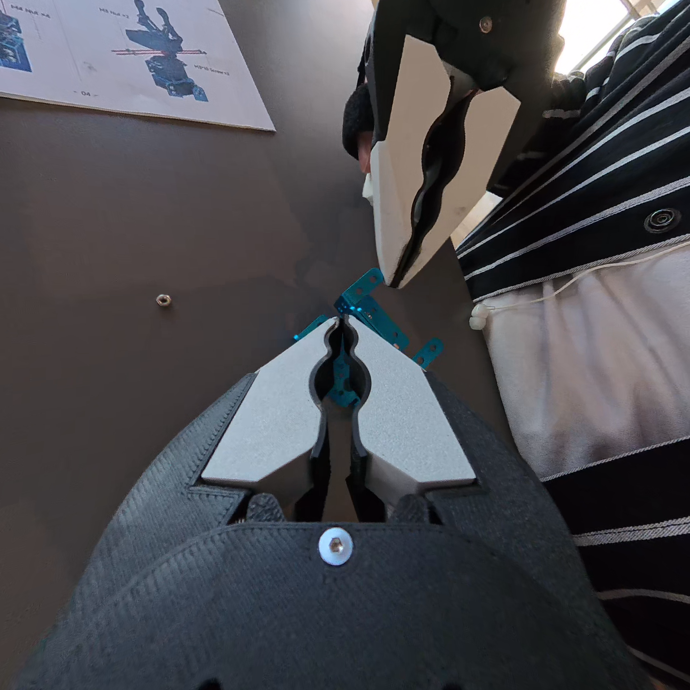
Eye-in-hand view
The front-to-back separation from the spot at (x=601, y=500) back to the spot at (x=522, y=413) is 0.05 meters.
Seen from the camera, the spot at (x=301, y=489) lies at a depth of 0.07 meters.
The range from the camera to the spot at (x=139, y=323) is 0.13 meters.
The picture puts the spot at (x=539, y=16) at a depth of 0.13 meters.
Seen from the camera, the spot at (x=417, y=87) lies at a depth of 0.13 meters.
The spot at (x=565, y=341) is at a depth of 0.19 meters.
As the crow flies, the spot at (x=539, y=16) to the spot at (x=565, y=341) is 0.17 meters.
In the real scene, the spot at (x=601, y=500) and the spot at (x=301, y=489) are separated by 0.18 meters, point to point.
